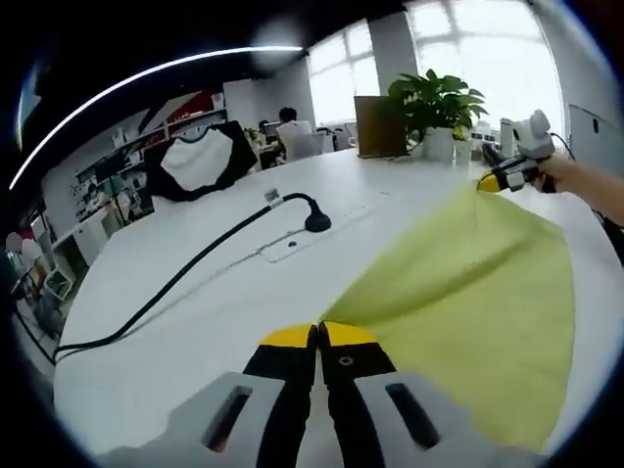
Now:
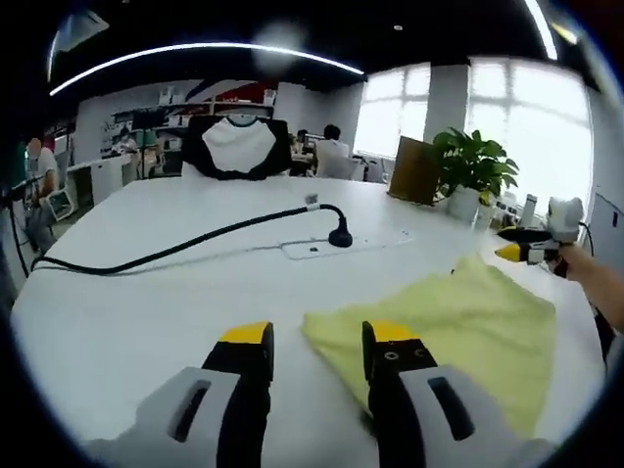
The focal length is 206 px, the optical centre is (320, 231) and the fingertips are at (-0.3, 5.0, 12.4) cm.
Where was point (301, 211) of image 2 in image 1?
[266, 211]
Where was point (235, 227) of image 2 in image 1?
[210, 249]
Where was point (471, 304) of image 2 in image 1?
[467, 252]
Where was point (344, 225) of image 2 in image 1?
[316, 208]
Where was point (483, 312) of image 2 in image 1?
[480, 257]
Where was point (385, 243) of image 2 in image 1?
[365, 211]
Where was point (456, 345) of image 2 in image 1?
[458, 305]
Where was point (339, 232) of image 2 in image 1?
[313, 217]
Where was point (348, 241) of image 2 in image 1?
[325, 223]
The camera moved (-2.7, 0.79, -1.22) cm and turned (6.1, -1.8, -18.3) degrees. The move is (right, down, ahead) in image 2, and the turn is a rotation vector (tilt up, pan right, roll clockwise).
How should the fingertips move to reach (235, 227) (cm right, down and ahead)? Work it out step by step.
Match in image 1: (210, 249)
Lens distortion: too large to triangulate
Depth ≈ 22.7 cm
Right of the camera ≈ -9.9 cm
Down from the camera ≈ -0.5 cm
Offset = (right, down, depth) - fingertips = (-9.9, -0.5, 22.7) - (-0.3, 5.0, 12.4) = (-9.6, -5.5, 10.3) cm
Between the fingers? no
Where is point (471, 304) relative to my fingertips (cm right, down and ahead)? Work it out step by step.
Match in image 1: (467, 252)
Lens distortion: too large to triangulate
Depth ≈ 19.2 cm
Right of the camera ≈ 18.7 cm
Down from the camera ≈ 9.1 cm
Offset = (right, down, depth) - fingertips = (18.7, 9.1, 19.2) - (-0.3, 5.0, 12.4) = (19.0, 4.1, 6.8) cm
Between the fingers? no
